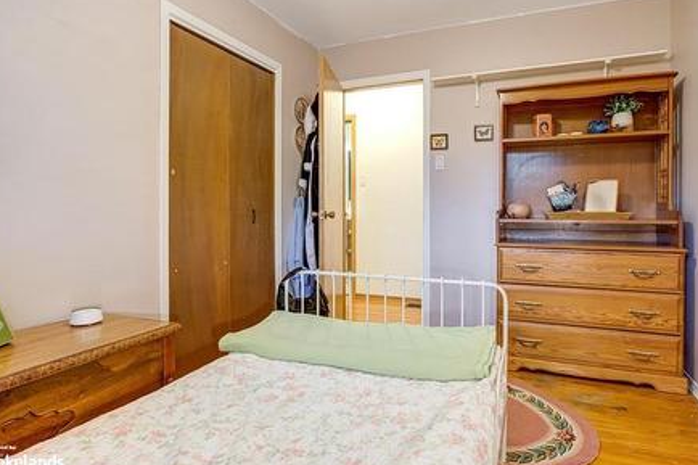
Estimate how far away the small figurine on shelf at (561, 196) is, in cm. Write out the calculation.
Opposite edges: (546, 196), (578, 196)
Physical size ~ 21.8 cm
Size in the image = 578 - 546 = 32 px
Focal length ~ 380 px
Distance = focal length * physical size / size in the image = 380 * 21.8 / 32 = 258.9 cm
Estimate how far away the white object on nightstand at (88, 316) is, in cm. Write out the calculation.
Opposite edges: (68, 319), (103, 315)
Physical size ~ 13.8 cm
Size in the image = sqrt((103 - 68)**2 + (319 - 315)**2) = 35 px
Distance = focal length * physical size / size in the image = 380 * 13.8 / 35 = 149.8 cm
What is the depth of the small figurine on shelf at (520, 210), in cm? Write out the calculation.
Opposite edges: (505, 210), (532, 210)
Physical size ~ 18.6 cm
Size in the image = 532 - 505 = 27 px
Distance = focal length * physical size / size in the image = 380 * 18.6 / 27 = 261.8 cm
